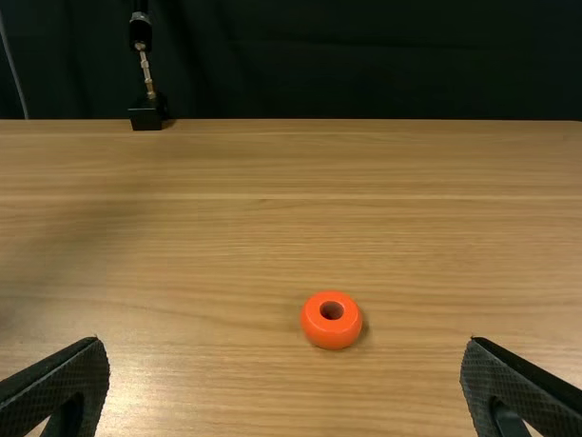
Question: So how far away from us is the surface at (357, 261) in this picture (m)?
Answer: About 0.332 m.

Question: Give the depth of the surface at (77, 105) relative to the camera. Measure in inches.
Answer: I'd say 28.2 in.

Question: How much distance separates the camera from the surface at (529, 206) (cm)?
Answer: About 40.2 cm.

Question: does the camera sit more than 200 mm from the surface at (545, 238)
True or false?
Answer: True.

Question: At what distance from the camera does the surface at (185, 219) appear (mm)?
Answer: It's roughly 382 mm from the lens.

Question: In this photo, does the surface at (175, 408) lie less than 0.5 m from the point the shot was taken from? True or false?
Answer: True.

